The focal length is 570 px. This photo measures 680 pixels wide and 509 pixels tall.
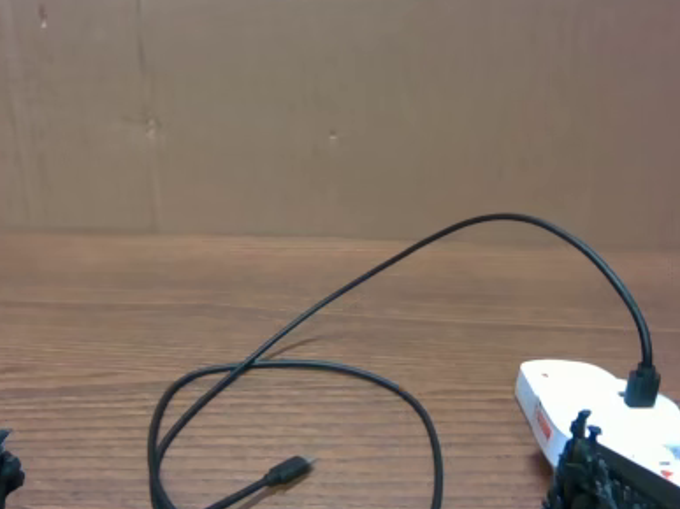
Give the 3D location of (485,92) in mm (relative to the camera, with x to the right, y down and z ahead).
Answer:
(142, -160, 578)

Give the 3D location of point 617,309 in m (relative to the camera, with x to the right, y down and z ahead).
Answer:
(0.242, 0.049, 0.525)

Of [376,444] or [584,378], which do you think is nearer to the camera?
[376,444]

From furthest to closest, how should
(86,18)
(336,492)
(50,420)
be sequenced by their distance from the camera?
(86,18) > (50,420) > (336,492)

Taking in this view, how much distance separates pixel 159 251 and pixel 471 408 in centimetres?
35.5

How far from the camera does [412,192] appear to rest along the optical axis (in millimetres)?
619

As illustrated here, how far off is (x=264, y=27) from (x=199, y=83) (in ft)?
0.281

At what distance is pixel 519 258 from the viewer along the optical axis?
61.1cm

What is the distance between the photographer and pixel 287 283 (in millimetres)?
536

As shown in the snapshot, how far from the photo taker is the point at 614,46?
563 mm

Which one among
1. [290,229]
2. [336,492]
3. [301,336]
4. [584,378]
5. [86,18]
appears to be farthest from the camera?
[290,229]

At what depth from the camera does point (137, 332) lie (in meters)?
0.448

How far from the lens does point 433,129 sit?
59.2 cm

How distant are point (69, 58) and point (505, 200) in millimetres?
475

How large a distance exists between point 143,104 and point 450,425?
430 millimetres

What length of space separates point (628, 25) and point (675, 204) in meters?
0.197

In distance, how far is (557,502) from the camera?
0.323ft

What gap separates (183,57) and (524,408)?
44.0 centimetres

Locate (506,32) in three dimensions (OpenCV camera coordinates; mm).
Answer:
(156, -210, 555)

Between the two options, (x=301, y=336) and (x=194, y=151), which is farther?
(x=194, y=151)

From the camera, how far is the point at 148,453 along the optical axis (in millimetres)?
331

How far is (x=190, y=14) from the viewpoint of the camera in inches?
21.25

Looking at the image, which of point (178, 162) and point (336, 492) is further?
point (178, 162)
